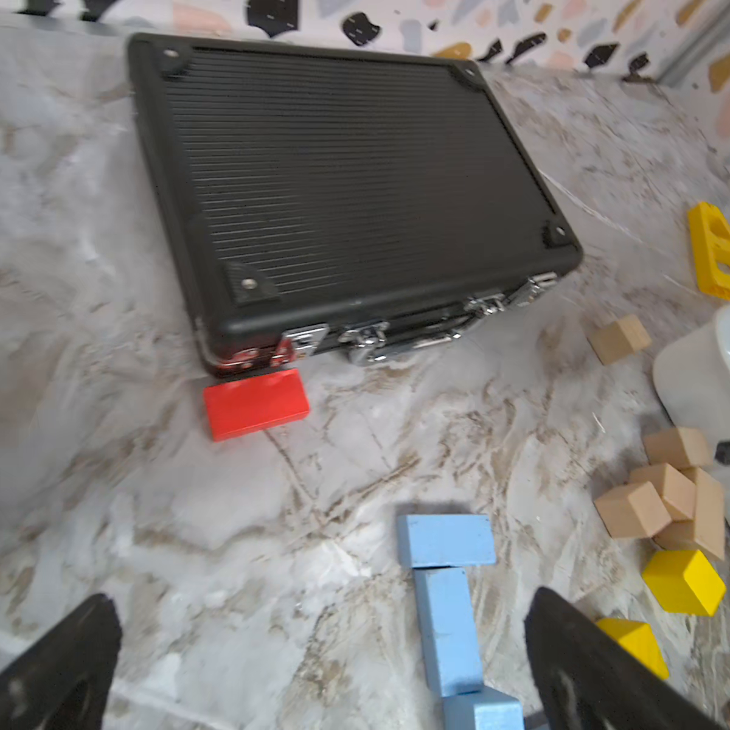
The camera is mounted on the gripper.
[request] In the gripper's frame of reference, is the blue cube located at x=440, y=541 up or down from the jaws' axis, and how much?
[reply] down 0.110 metres
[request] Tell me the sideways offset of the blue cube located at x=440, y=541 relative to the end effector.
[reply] right 0.073 metres
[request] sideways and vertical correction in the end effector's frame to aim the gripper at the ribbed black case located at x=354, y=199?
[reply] right 0.021 metres and up 0.066 metres
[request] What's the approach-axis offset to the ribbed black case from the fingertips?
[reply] around 0.220 metres
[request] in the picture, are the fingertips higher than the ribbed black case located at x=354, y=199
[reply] no
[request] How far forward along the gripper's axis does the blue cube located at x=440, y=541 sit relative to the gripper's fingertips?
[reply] around 0.122 metres
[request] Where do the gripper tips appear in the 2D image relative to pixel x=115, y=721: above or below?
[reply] above
